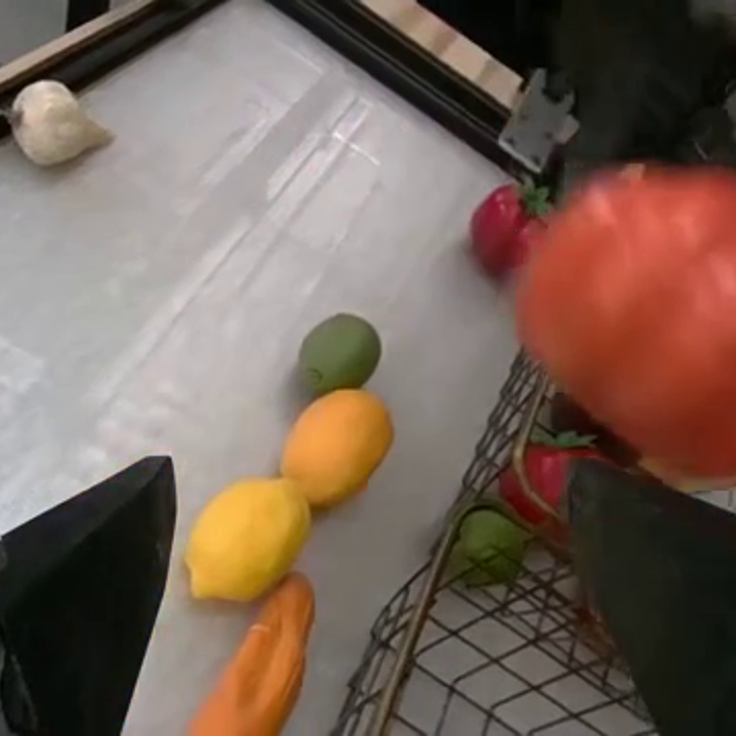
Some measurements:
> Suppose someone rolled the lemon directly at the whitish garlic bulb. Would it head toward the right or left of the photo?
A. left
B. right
A.
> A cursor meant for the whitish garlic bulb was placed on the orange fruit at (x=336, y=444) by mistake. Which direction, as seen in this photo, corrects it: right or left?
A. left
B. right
A.
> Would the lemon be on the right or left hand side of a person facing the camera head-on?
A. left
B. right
B.
